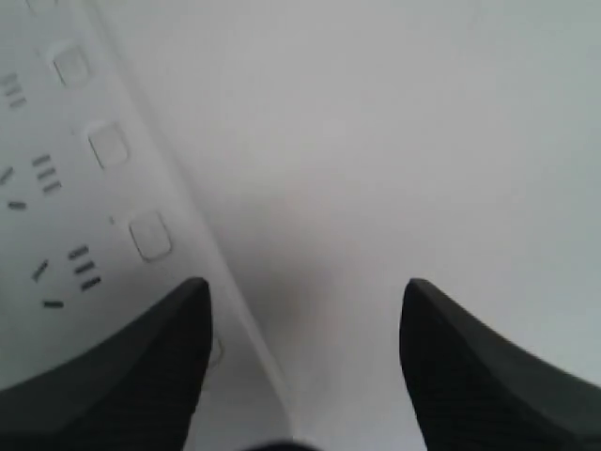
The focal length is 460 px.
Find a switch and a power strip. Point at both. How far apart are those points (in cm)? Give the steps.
Switch: pixel (151, 236), depth ≈ 16.4 cm
Power strip: pixel (66, 216), depth ≈ 16.7 cm
Difference in the image plane ≈ 3.2 cm
Depth difference = 16.7 - 16.4 = 0.3 cm
Total distance = √(difference in the image plane² + depth difference²) = √(3.2² + 0.3²) = 3.2 cm
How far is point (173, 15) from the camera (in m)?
0.223
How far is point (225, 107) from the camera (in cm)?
20.6
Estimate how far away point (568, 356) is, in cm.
16.8
